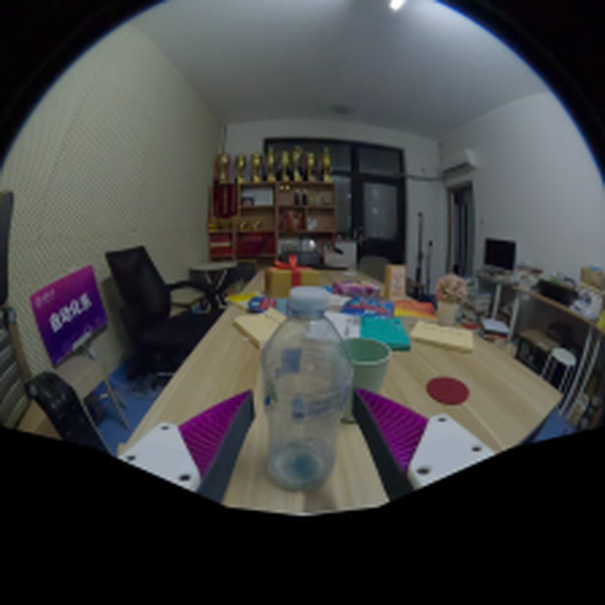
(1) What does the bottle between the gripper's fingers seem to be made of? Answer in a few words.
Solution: Clear plastic
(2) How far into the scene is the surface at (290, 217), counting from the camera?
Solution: The surface at (290, 217) has a depth from the camera of 314cm.
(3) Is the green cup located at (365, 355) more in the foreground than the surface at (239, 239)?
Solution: Yes.
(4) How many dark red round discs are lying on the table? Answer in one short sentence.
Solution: There is one dark red round disc on the table.
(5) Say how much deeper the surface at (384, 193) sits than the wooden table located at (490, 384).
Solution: Along the optical axis, the surface at (384, 193) is offset behind the wooden table located at (490, 384) by 292cm.
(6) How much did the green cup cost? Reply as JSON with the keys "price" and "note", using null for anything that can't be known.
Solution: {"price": null, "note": "The photo doesn't show what the cup cost, so I can't tell."}
